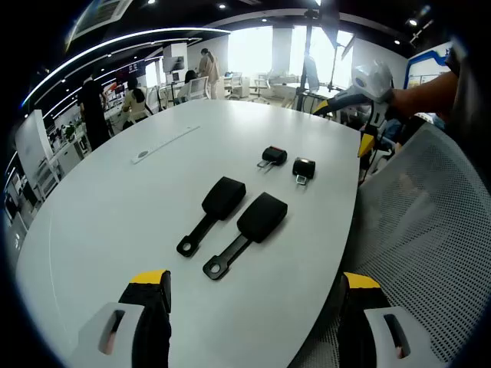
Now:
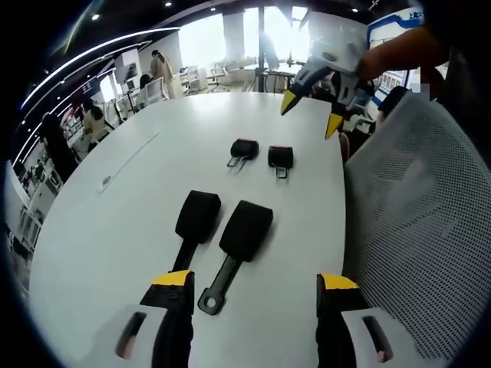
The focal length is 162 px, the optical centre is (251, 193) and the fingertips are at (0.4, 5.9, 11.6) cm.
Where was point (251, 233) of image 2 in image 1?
[266, 218]
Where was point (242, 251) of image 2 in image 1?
[255, 233]
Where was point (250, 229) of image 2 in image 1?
[266, 215]
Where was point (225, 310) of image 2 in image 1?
[227, 278]
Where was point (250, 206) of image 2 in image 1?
[270, 198]
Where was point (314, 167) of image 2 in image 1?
[331, 182]
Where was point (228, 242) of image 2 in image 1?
[245, 221]
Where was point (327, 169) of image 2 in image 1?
[342, 185]
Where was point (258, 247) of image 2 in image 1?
[269, 233]
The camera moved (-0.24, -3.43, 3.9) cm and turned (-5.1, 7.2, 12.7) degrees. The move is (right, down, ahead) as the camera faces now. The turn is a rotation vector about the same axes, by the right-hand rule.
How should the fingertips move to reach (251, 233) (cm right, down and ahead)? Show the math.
In image 1: (266, 218)
Lens distortion: small
Corrected for the turn = (266, 218) rotated by (5.1, -7.2, -12.7) degrees = (249, 202)
Parallax in y = 202 − 233 = -31 px
Pixels from centre = 202 − 193 = 9 px
Depth = (focal length × move down − pixels from centre × move ahead) ÷ parallax = (162 × (-3.43) − 9 × 3.9) ÷ (-31) = (-555.66 − 35.1) ÷ (-31) = -590.76 ÷ (-31) = 19.1 cm
Right of the camera = (x − centre x) × depth ÷ focal length = (251 − 251) × 19.1 ÷ 162 = 0.0 cm
Down from the camera = (y − centre y) × depth ÷ focal length = (233 − 193) × 19.1 ÷ 162 = 4.7 cm
Offset = (right, down, depth) − fingertips = (0.0, 4.7, 19.1) − (0.4, 5.9, 11.6) = (-0.4, -1.2, 7.5) cm
Between the fingers? no
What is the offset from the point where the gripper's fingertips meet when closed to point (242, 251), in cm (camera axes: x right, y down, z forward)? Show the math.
In image 1: (255, 233)
Lens distortion: too large to triangulate
Depth ≈ 17.5 cm
Right of the camera ≈ -1.0 cm
Down from the camera ≈ 6.6 cm
Offset = (right, down, depth) − fingertips = (-1.0, 6.6, 17.5) − (0.4, 5.9, 11.6) = (-1.4, 0.7, 5.9) cm
Between the fingers? no
